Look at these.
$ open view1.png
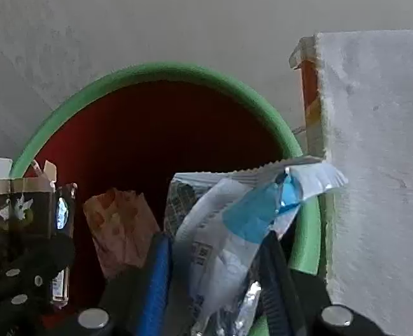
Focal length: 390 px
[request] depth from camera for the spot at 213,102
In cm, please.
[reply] ~28.0 centimeters
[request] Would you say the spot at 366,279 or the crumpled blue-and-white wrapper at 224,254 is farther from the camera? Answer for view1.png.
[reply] the spot at 366,279
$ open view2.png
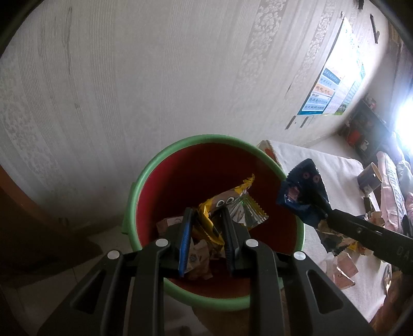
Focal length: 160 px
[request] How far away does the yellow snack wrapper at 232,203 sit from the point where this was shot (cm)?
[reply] ~11.4 centimeters
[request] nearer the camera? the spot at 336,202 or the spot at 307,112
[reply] the spot at 336,202
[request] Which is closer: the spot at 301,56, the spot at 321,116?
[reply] the spot at 301,56
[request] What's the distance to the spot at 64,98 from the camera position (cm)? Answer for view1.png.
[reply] ~44.3 centimeters
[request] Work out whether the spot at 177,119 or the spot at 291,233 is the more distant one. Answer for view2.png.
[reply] the spot at 177,119
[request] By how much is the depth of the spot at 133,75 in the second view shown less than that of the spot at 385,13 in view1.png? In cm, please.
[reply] 30.0 centimeters
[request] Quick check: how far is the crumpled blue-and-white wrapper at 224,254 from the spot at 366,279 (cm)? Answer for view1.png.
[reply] ~13.8 centimeters
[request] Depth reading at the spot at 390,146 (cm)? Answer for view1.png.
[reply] ~24.6 centimeters
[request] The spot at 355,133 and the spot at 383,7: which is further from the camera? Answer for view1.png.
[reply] the spot at 383,7
